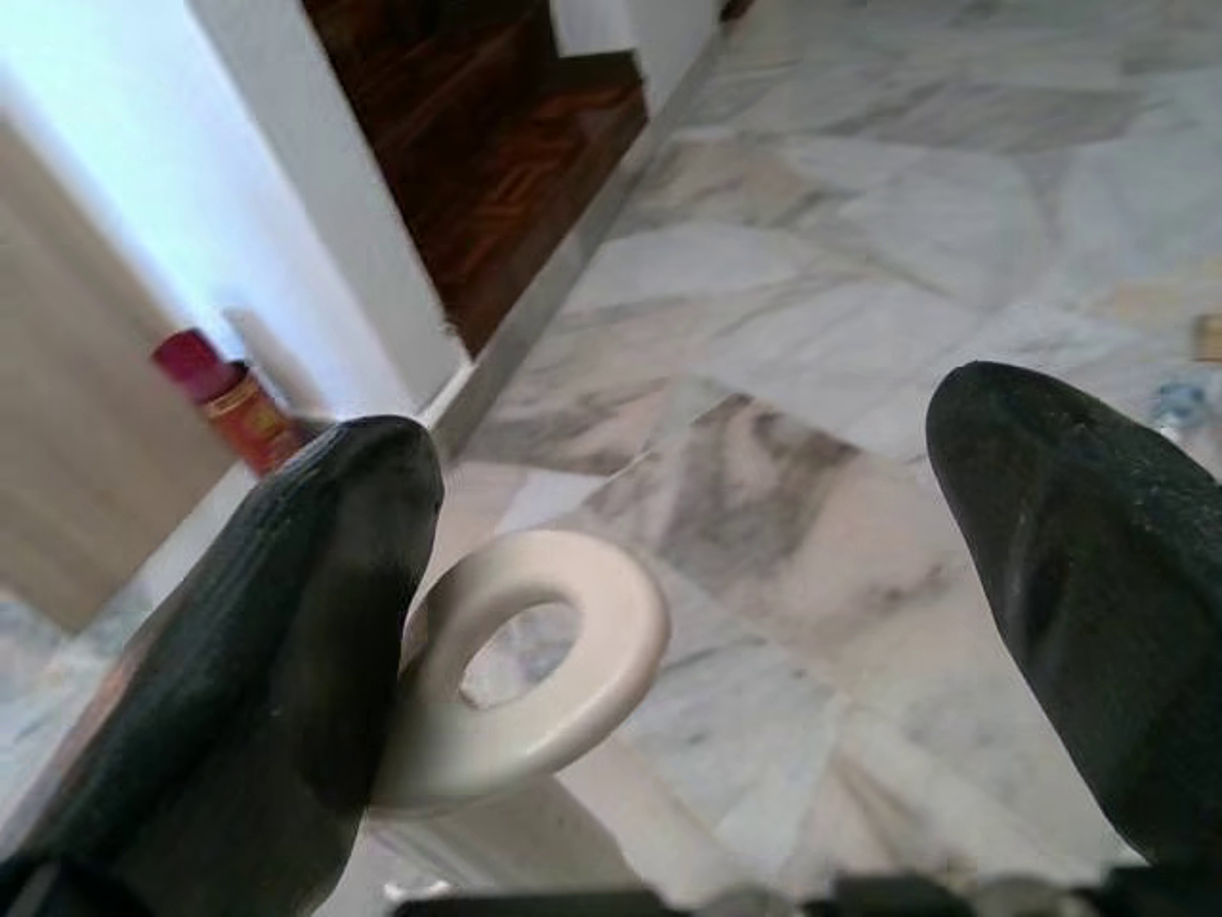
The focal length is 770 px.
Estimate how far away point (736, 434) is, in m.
1.141
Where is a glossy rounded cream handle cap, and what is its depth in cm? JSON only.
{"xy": [455, 753], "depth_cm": 7.5}
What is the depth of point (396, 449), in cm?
8.3
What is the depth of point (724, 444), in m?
1.131
